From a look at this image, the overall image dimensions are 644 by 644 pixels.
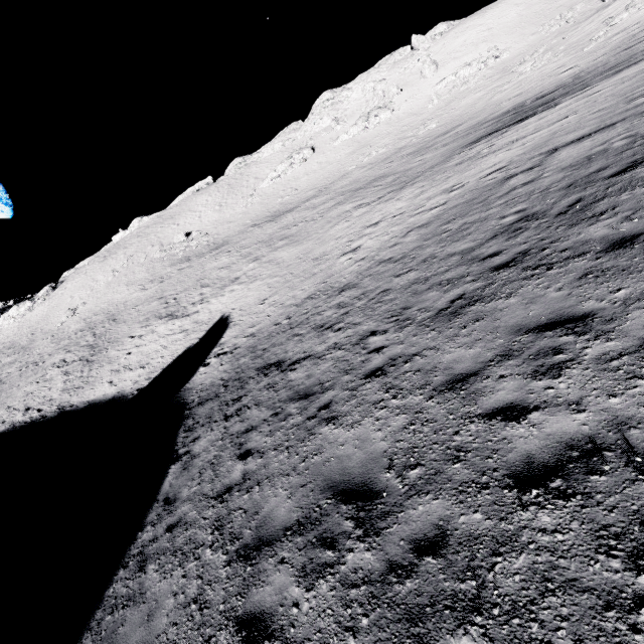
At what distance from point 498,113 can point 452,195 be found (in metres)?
25.0

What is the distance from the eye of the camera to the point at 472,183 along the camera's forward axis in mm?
16312

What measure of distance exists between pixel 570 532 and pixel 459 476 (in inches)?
48.4

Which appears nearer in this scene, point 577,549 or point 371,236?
point 577,549

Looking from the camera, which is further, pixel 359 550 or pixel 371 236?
pixel 371 236

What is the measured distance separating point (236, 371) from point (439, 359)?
1098 cm

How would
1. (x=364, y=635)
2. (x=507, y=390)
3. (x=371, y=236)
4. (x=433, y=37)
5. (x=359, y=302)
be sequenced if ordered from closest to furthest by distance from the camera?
(x=364, y=635)
(x=507, y=390)
(x=359, y=302)
(x=371, y=236)
(x=433, y=37)

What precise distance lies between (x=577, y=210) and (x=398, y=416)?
713cm

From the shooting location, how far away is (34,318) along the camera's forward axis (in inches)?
2338

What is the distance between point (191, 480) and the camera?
27.7ft

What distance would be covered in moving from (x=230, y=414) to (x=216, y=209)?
5928cm

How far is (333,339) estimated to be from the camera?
1096 centimetres

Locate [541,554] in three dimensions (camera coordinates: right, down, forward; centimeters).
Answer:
(195, 206, 285)

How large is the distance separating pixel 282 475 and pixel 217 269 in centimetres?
3468

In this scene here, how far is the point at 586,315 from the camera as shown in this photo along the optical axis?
196 inches

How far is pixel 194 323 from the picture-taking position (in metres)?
28.3

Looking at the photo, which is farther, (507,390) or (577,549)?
(507,390)

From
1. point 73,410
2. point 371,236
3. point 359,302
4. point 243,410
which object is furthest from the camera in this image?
point 73,410

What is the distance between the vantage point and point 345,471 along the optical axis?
527 cm

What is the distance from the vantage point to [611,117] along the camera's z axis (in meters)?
12.5

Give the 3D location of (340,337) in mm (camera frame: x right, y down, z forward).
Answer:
(620, 519, 10719)

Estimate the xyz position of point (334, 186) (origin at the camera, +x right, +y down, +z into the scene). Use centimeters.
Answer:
(181, -1952, 4644)

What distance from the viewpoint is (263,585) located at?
4.28 metres
